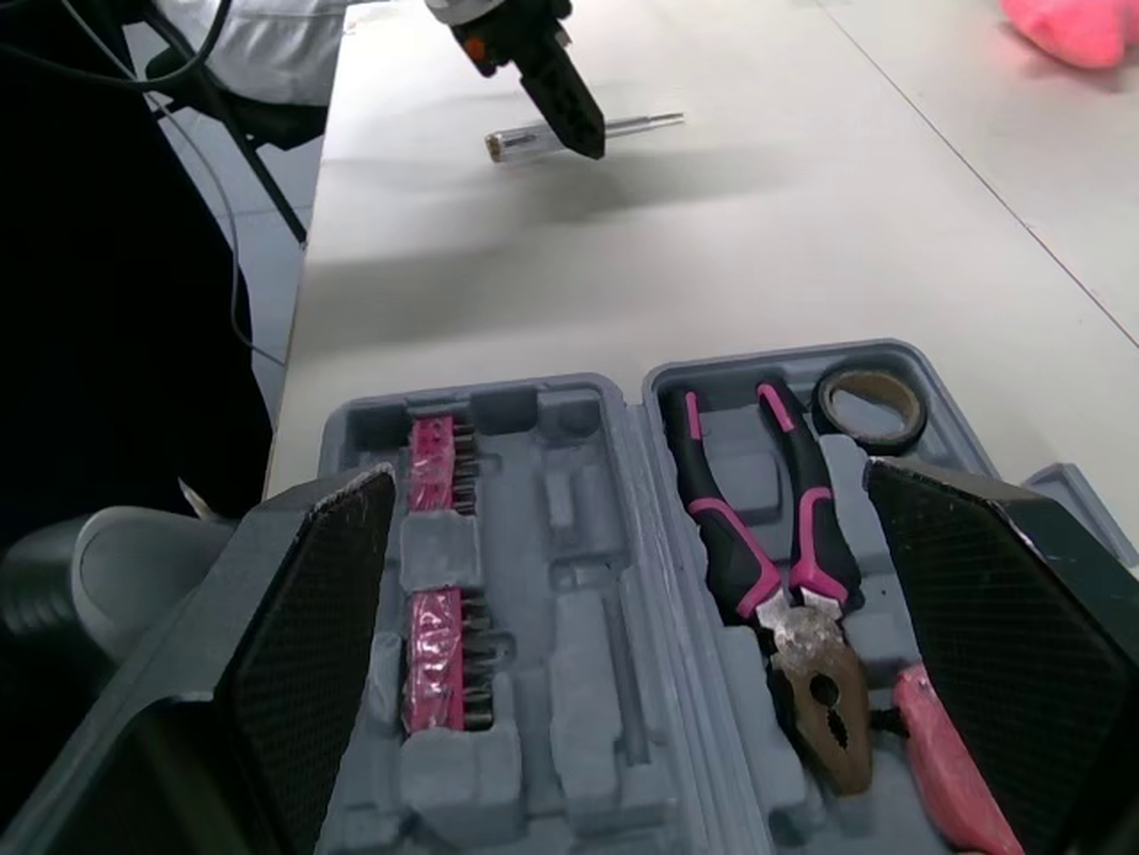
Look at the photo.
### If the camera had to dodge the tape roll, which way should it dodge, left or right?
left

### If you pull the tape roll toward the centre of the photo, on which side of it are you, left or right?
left

